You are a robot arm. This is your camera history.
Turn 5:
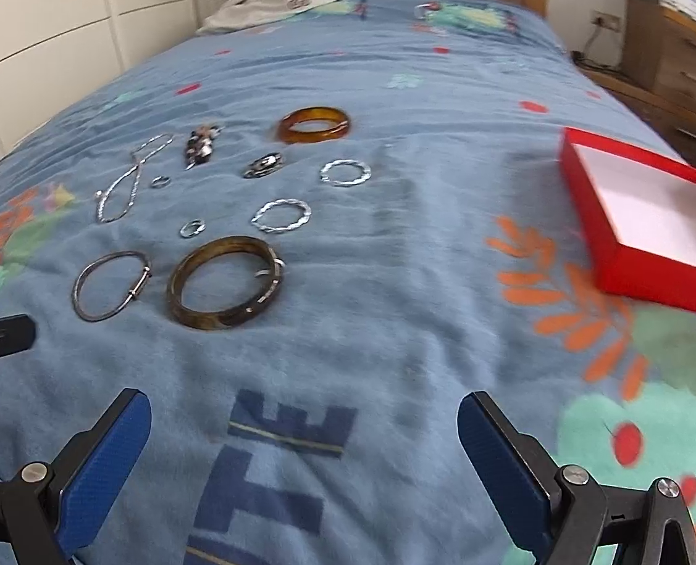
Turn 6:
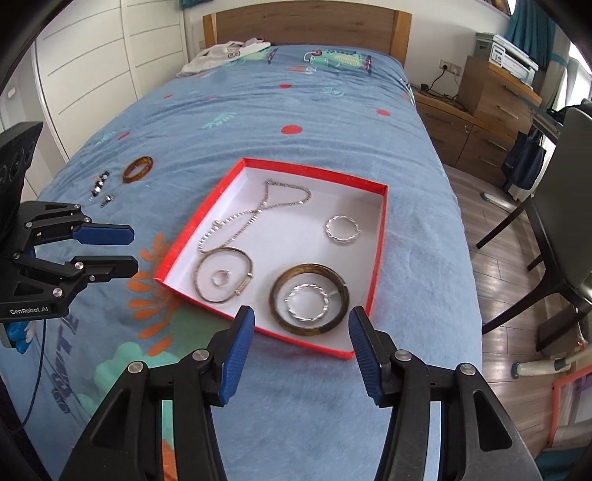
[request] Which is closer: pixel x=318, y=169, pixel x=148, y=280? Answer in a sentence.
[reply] Pixel x=148, y=280 is nearer.
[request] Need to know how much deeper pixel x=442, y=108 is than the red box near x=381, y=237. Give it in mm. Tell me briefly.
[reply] Looks like 796 mm.
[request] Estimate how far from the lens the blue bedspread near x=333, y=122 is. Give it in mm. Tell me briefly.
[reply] About 472 mm.
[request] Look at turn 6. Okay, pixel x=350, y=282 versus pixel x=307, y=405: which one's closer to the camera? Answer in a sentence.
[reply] Pixel x=307, y=405 is closer to the camera.
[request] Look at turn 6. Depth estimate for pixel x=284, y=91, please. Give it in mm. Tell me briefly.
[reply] Depth: 633 mm.
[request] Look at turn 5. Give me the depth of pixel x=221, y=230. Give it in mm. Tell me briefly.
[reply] Maybe 270 mm.
